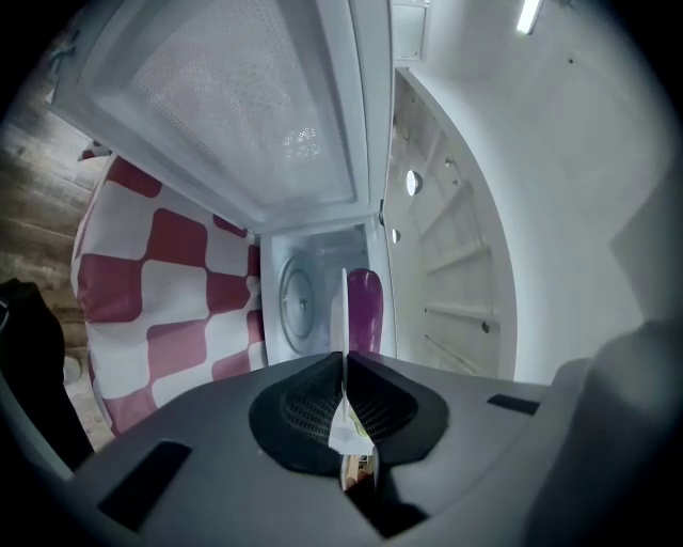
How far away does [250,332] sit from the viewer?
0.247 meters

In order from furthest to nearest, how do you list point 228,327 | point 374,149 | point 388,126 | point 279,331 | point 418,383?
point 279,331
point 228,327
point 374,149
point 388,126
point 418,383

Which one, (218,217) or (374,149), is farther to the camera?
(218,217)

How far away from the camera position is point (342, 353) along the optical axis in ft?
0.332

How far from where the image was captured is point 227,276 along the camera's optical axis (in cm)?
22.0

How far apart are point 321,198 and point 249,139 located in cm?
11.7

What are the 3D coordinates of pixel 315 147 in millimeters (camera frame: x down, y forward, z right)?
(-120, 132, -26)

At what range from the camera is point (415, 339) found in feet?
16.447

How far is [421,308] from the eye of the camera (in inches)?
194.75

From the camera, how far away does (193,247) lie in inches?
6.34

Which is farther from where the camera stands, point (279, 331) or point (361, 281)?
point (279, 331)

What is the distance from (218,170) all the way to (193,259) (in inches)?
4.41

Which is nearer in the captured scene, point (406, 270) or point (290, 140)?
point (290, 140)

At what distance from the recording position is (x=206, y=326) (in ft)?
0.538

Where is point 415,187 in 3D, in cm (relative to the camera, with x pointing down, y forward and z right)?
(-169.7, 282.7, 145.7)

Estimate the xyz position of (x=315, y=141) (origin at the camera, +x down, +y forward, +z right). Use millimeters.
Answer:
(-122, 124, -25)

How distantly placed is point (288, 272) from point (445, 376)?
0.314 m

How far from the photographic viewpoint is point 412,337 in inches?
198.06

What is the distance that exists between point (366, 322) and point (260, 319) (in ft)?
0.761

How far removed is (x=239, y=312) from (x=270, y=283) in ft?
0.239

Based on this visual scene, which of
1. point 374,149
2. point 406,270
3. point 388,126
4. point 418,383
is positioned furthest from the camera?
point 406,270

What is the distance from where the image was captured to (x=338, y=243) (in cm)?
45.8

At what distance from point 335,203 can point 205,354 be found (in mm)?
266
